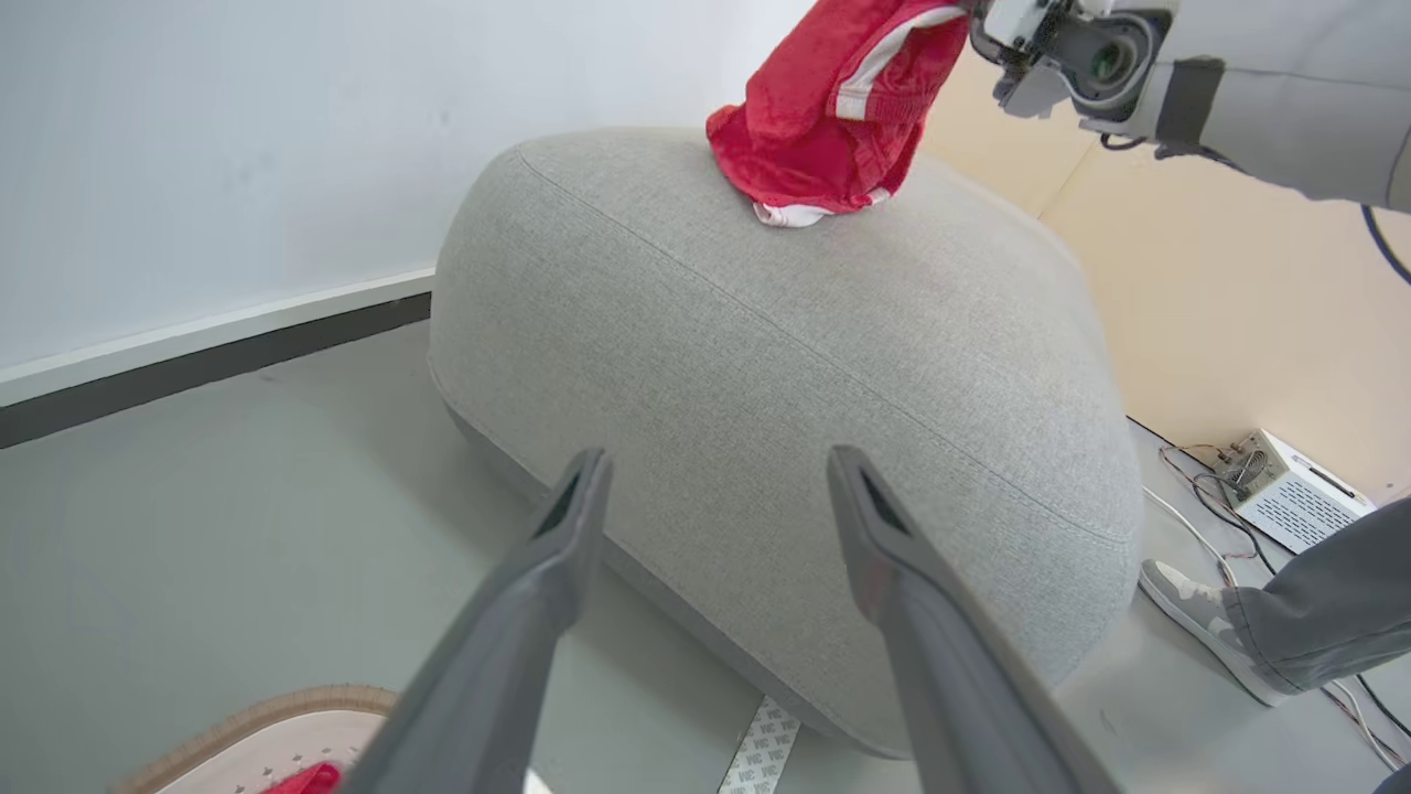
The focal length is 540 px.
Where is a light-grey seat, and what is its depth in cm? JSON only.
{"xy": [773, 365], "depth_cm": 32.7}
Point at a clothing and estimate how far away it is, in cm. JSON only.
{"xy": [827, 121], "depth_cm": 36.2}
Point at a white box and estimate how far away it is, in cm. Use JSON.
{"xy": [1296, 502], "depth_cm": 115.4}
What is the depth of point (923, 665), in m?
0.067
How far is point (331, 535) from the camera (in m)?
0.454
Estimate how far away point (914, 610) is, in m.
0.072
